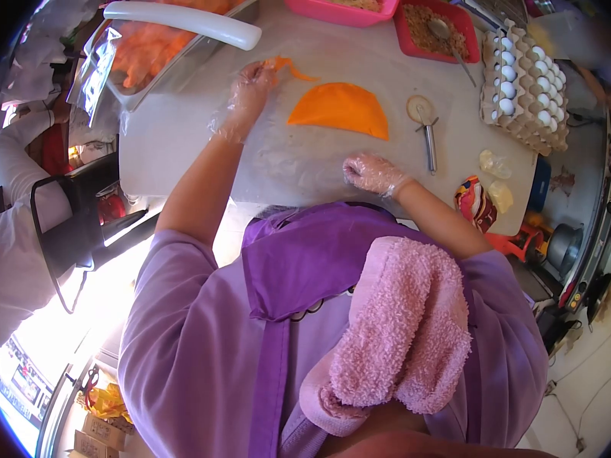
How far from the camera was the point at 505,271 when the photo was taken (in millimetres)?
234

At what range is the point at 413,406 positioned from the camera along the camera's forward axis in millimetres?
98

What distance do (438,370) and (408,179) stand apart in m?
0.327

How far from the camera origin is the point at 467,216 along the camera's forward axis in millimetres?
496

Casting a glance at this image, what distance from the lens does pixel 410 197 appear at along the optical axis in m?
0.366

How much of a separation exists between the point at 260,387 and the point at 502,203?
0.682m

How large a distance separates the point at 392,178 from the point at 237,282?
1.007 feet

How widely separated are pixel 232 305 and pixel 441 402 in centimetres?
17.4

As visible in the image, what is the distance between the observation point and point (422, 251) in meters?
0.114

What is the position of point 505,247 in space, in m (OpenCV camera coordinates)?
(1.108, 0.098, 0.946)

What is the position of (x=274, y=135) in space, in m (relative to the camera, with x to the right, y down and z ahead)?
(-0.064, -0.188, 0.444)

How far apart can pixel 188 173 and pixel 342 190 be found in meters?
0.310

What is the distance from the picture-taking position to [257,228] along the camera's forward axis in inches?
19.29

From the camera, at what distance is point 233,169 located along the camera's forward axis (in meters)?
0.348

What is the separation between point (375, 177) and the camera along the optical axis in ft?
1.303

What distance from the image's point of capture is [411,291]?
0.356 feet

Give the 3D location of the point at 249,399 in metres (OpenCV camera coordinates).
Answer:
(-0.040, 0.115, 0.125)
